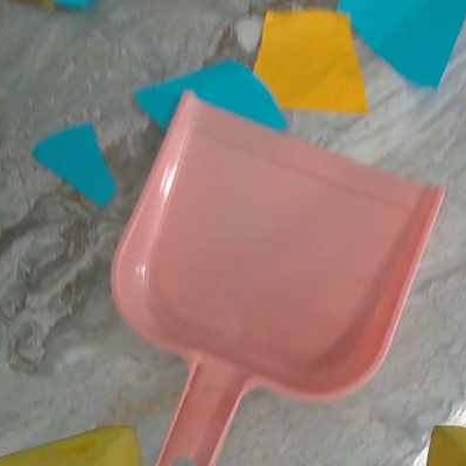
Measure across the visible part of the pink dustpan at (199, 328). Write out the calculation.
True size ≈ 12.0 cm
Edges: (115, 297), (355, 387)
Apparent size = sqrt((355 - 115)^2 + (387 - 297)^2) = 256 px
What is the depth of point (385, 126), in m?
0.246
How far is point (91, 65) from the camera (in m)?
0.253
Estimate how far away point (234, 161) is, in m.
0.247
